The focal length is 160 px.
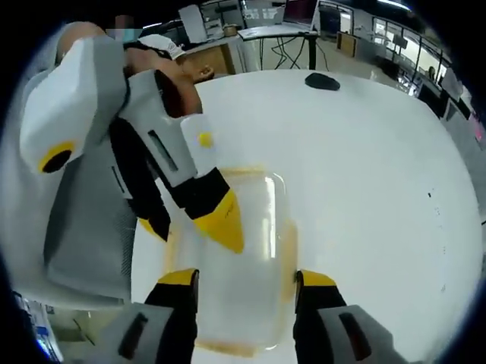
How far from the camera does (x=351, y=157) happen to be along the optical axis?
0.748ft

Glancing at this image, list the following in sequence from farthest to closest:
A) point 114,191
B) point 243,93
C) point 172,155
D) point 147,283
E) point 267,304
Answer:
1. point 243,93
2. point 114,191
3. point 147,283
4. point 267,304
5. point 172,155

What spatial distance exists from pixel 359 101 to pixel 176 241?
53.3 cm

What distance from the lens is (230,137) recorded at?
0.960 ft

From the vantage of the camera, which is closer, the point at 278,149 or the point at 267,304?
the point at 267,304

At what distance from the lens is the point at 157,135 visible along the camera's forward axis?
2.78 inches

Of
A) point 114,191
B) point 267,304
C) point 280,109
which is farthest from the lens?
point 280,109

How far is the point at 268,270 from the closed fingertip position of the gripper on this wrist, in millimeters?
69

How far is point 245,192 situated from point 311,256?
0.128 meters

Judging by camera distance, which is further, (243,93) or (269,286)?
(243,93)

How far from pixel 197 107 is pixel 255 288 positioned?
0.198 m

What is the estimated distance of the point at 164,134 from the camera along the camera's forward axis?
0.231ft

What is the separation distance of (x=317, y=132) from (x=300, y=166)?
0.092m

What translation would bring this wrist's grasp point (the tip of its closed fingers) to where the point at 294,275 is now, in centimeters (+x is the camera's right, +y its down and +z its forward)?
(5.0, 4.6, 4.4)

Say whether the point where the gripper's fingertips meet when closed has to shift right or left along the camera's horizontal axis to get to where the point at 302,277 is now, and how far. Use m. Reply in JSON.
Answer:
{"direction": "right", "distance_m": 0.027}

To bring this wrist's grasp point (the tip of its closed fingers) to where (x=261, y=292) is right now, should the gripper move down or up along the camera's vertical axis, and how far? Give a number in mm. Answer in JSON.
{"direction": "down", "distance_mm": 68}

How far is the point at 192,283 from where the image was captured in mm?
86

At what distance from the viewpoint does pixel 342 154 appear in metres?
0.234

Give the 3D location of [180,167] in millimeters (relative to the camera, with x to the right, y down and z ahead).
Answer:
(-34, -14, 79)

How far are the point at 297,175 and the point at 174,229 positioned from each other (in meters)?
0.209

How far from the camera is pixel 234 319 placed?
0.517 feet

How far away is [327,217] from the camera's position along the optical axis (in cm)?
19.5

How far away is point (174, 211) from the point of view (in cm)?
24.4

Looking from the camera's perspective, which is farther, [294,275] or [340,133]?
[340,133]

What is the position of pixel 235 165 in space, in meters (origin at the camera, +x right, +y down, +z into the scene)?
(-0.014, -0.046, 0.259)

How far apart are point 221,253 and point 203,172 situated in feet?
0.490

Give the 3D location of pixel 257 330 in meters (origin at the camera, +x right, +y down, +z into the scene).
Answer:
(0.017, 0.172, 0.146)
